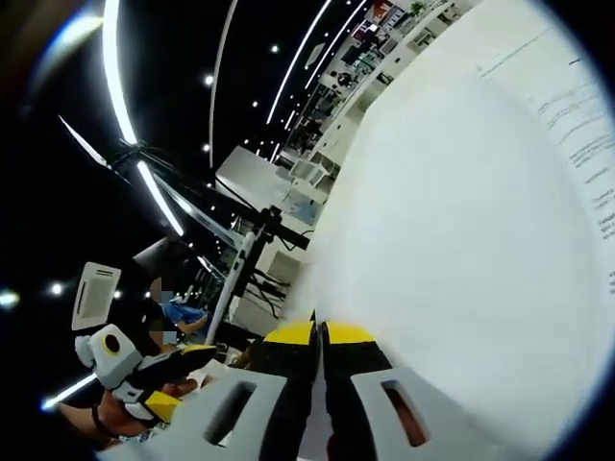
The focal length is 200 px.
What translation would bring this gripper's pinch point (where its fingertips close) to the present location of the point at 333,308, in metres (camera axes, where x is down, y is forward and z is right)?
(0.026, 0.104, 0.018)

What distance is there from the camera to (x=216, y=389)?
0.152ft

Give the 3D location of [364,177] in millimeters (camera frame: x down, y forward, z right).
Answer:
(-112, 373, 96)

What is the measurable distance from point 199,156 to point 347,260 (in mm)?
4233

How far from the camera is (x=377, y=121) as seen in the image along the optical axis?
20.29 inches

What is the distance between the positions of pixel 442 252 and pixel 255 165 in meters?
4.701

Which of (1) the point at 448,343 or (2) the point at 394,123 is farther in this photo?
(2) the point at 394,123

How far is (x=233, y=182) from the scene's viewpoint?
406.7 centimetres

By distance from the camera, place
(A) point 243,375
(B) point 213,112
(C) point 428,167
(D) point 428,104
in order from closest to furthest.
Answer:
(A) point 243,375, (C) point 428,167, (D) point 428,104, (B) point 213,112

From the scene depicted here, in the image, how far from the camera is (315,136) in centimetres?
440.3

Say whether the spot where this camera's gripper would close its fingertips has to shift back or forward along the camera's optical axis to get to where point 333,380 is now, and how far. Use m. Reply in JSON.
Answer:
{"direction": "back", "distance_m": 0.065}

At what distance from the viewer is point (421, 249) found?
0.148 meters

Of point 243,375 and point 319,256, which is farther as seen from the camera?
point 319,256

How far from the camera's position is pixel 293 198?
409.0 centimetres

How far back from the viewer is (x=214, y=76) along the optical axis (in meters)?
1.931

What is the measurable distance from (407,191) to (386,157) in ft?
0.455

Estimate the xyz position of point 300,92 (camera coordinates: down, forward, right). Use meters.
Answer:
(-3.853, 4.503, -0.400)

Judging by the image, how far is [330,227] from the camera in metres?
0.413

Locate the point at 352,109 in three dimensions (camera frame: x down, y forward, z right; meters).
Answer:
(-1.622, 2.243, 0.480)

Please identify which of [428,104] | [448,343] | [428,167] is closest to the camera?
[448,343]

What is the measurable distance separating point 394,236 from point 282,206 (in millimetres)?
4001

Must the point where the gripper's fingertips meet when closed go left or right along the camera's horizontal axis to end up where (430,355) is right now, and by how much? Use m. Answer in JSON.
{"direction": "right", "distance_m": 0.063}

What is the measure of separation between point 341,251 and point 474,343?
23.8 centimetres

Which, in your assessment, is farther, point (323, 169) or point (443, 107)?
point (323, 169)

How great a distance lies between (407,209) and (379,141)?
28.0 cm

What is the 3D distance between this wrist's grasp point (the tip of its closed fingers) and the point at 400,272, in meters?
0.081

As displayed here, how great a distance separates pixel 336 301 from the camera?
9.14 inches
